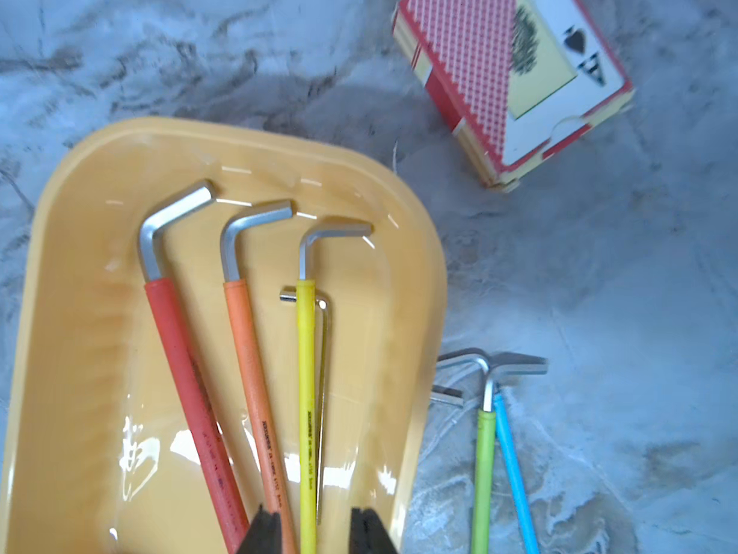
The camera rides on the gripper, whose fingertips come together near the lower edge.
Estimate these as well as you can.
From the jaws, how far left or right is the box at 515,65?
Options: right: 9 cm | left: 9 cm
right: 9 cm
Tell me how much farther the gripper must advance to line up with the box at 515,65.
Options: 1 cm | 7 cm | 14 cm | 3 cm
14 cm
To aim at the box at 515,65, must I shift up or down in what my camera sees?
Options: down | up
up
